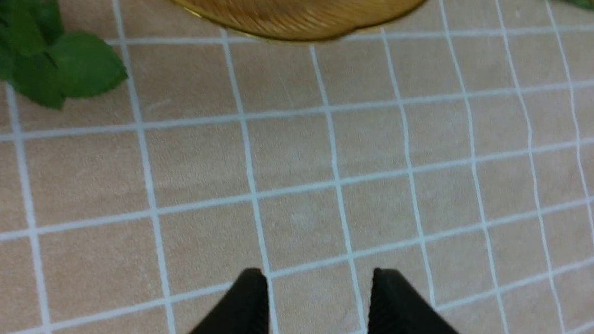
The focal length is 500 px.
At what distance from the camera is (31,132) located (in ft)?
0.709

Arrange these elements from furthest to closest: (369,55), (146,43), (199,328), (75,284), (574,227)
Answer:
(574,227)
(369,55)
(146,43)
(75,284)
(199,328)

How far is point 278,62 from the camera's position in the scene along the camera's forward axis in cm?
26.7

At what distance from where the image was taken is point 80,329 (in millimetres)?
213

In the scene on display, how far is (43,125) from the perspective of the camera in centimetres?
21.8

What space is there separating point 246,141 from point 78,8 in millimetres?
95

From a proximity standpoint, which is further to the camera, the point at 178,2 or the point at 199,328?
the point at 178,2

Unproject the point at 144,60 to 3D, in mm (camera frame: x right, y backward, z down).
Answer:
(-71, -240, -50)

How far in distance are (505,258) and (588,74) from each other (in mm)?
158

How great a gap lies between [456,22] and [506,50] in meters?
0.043

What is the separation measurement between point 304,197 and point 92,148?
10.4 cm

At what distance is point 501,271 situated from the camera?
0.309 m

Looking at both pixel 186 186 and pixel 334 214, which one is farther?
pixel 334 214

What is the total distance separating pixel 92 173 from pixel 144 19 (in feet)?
0.253

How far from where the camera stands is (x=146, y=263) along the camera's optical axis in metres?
0.227

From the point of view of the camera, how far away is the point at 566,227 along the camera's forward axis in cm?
33.6

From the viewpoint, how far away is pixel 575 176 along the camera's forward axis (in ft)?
1.133

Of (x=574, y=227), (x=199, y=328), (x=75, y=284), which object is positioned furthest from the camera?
(x=574, y=227)

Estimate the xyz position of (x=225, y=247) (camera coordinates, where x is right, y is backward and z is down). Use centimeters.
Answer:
(-3.4, -24.2, 3.9)

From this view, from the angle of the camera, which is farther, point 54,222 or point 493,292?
point 493,292

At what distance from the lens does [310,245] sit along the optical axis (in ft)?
0.854

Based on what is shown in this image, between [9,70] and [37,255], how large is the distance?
7.5 centimetres

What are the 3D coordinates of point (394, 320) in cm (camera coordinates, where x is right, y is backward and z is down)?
(1.8, -9.2, 2.8)
